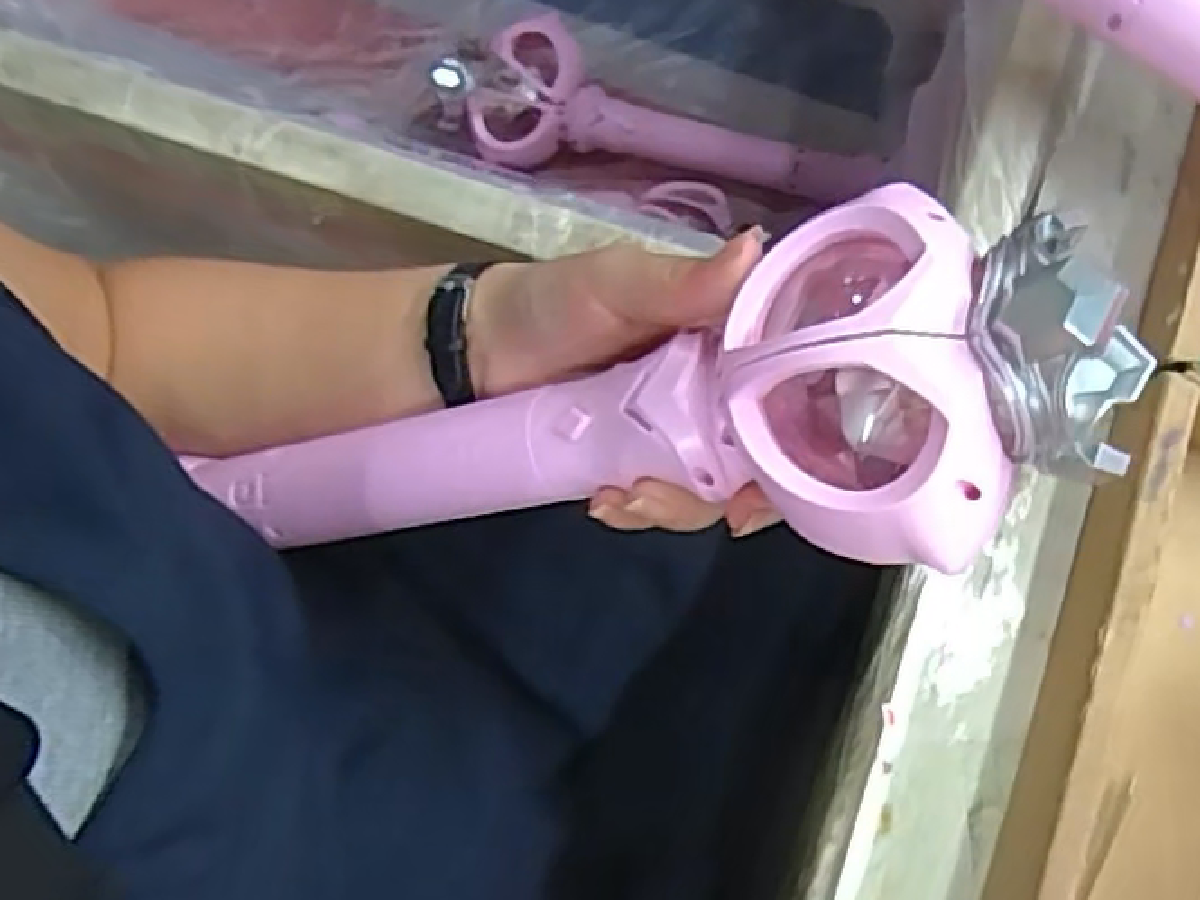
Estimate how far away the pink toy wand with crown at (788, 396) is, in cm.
32.0
